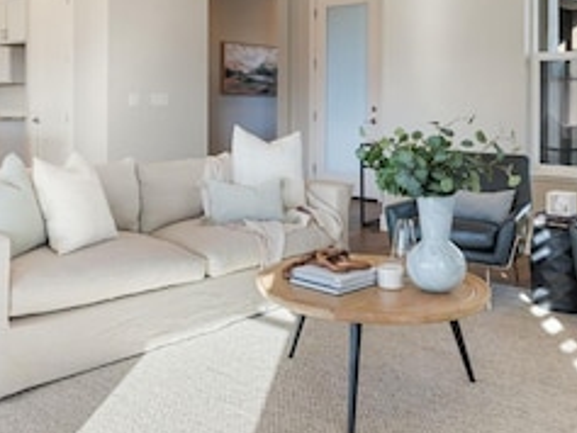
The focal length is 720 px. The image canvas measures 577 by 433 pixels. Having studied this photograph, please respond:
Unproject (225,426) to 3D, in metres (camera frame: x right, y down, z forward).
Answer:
(-0.23, 0.71, 2.65)

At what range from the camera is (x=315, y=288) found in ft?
9.45

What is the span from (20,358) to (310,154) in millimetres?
5579

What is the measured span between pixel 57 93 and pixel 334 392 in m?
4.97

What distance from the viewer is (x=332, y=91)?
7.78m

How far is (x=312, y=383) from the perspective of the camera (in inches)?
120

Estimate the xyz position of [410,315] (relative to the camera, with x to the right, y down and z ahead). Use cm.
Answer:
(42, 33, 266)

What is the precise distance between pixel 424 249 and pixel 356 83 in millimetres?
4931

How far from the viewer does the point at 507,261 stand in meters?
4.11

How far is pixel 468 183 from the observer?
2976 millimetres

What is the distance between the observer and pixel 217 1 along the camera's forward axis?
8.44 metres

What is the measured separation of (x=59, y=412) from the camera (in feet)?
8.88

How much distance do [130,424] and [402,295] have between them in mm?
1108

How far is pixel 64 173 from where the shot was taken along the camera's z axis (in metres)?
3.32

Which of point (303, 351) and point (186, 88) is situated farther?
point (186, 88)

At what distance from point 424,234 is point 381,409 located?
680 millimetres

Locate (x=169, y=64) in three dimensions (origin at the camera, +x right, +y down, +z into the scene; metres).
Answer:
(-1.17, -1.48, 6.71)

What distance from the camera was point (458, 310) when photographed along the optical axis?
8.95ft

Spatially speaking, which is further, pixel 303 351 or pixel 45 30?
pixel 45 30

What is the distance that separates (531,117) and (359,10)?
2892 millimetres
